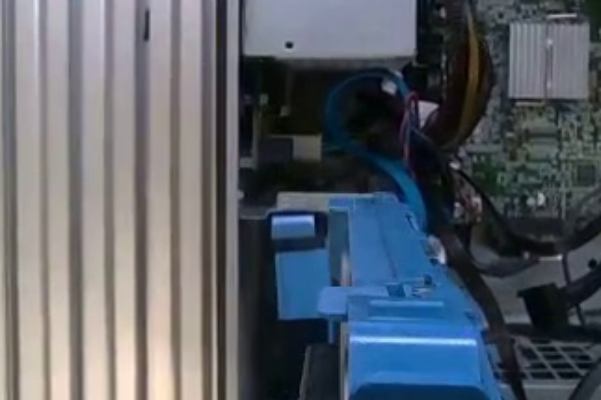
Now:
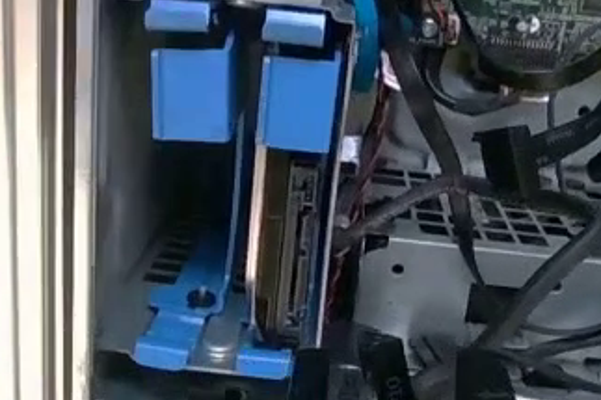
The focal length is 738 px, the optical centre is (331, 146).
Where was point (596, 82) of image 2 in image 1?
[598, 242]
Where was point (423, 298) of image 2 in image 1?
out of view
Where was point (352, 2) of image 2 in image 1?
[405, 201]
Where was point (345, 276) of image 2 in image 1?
out of view
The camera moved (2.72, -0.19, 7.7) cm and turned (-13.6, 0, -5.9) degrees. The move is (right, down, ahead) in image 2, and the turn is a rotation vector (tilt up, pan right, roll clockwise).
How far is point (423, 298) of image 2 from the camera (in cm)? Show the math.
In image 1: out of view, so can't triangulate
Depth by eye ~ 28.4 cm
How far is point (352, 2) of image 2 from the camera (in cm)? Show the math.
In image 1: (405, 201)
Lens distortion: small
With the camera's turn undone = (405, 201) rotated by (13.6, 0, 5.9) degrees = (409, 32)
Disparity in x = 409 - 352 = 57 px
Pixels from centre = 409 - 331 = 78 px
Depth = (focal length * move right - pixels from centre * move ahead) / disparity = (738 * 2.72 - 78 * 7.7) / 57 = (2007.36 - 600.6) / 57 = 1406.76 / 57 = 24.7 cm
